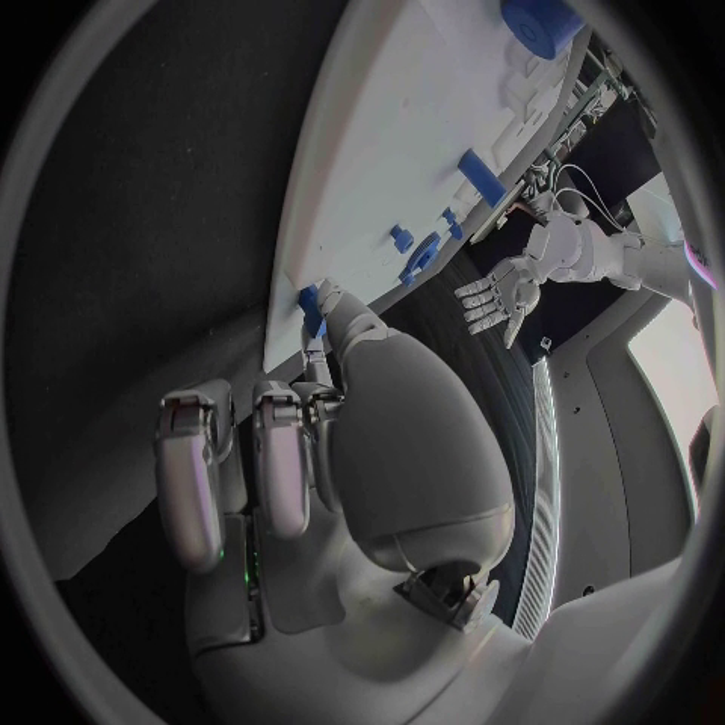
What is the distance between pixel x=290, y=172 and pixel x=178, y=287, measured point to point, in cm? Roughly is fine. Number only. 6
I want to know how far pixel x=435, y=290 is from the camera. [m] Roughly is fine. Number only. 1.31
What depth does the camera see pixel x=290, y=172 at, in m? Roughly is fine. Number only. 0.07
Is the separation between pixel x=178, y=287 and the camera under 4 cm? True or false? false
